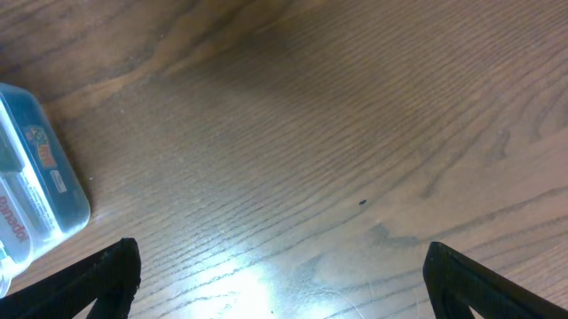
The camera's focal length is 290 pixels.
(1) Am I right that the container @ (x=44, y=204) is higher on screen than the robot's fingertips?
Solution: yes
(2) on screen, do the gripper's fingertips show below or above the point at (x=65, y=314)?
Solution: above
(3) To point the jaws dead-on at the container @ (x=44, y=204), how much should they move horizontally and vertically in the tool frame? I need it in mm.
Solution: left by 152 millimeters; down by 32 millimeters
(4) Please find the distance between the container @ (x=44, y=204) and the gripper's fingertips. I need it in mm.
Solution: about 176 millimeters
